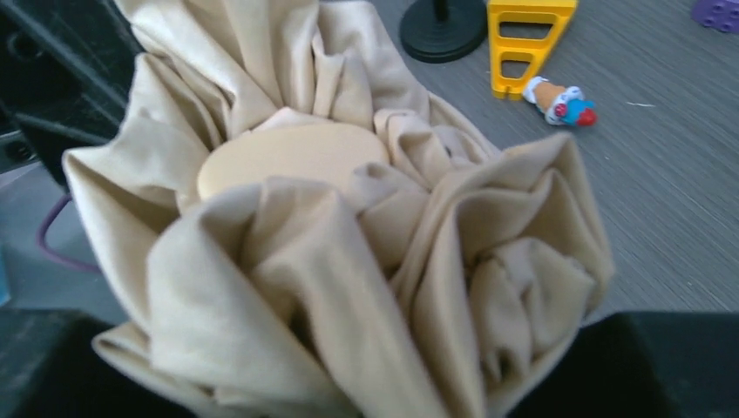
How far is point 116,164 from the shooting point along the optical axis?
75 millimetres

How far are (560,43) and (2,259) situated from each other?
78.3cm

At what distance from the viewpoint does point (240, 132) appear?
85 millimetres

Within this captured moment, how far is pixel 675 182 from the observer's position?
341 mm

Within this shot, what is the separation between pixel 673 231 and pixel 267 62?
14.89 inches

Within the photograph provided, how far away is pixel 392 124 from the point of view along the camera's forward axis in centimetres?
8.6

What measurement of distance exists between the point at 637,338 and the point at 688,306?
0.361 m

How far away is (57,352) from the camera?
33mm

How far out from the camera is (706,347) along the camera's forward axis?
0.033m

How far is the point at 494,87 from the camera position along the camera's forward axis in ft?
1.370

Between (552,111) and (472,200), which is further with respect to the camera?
(552,111)

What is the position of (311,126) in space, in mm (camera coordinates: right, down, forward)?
(-14, -19, 85)

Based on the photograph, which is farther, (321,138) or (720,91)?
(720,91)

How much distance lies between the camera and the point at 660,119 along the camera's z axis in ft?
1.206

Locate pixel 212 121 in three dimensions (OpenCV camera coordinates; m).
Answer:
(-0.037, -0.021, 0.087)

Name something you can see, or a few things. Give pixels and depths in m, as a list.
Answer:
- round tan cap (292, 157): 0.079 m

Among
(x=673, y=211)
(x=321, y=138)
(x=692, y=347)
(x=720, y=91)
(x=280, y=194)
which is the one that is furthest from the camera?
(x=720, y=91)

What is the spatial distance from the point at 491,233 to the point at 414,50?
45.2 centimetres
